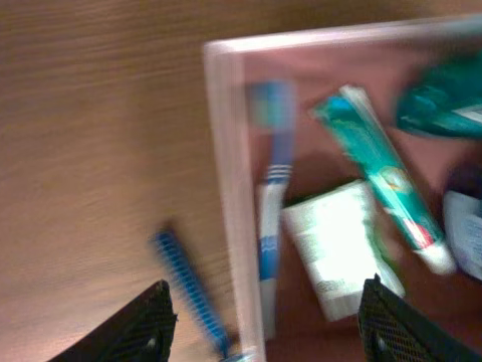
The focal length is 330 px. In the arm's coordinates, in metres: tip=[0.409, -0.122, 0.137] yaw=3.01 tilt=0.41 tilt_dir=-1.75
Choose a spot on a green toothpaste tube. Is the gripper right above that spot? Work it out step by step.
Green toothpaste tube: at (344, 114)
Spot straight below the gripper: (263, 218)
Error right in the picture ~ 0.056 m
Error up in the picture ~ 0.075 m
Picture right, in the arm's axes = (cos(yaw), sin(yaw)) = (cos(3.01), sin(3.01)) = (-0.991, 0.131)
Picture up, in the arm's axes = (-sin(yaw), cos(yaw)) = (-0.131, -0.991)
Move = error right * picture right + error up * picture up = 0.056 * (-0.991, 0.131) + 0.075 * (-0.131, -0.991) = (-0.065, -0.067) m
Target = tip + move = (0.409, -0.122) + (-0.065, -0.067) = (0.344, -0.189) m
Distance to move = sqrt((-0.065)**2 + (-0.067)**2) = 0.093 m
Lined up (within 0.02 m)? 0.093 >= 0.02, so no
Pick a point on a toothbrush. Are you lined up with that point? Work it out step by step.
Toothbrush: at (275, 95)
Spot straight below the gripper: (263, 218)
Error right in the picture ~ 0.008 m
Error up in the picture ~ 0.089 m
Picture right, in the arm's axes = (cos(yaw), sin(yaw)) = (cos(3.01), sin(3.01)) = (-0.991, 0.131)
Picture up, in the arm's axes = (-sin(yaw), cos(yaw)) = (-0.131, -0.991)
Move = error right * picture right + error up * picture up = 0.008 * (-0.991, 0.131) + 0.089 * (-0.131, -0.991) = (-0.020, -0.087) m
Target = tip + move = (0.409, -0.122) + (-0.020, -0.087) = (0.389, -0.209) m
Distance to move = sqrt((-0.020)**2 + (-0.087)**2) = 0.089 m
Lined up (within 0.02 m)? 0.089 >= 0.02, so no
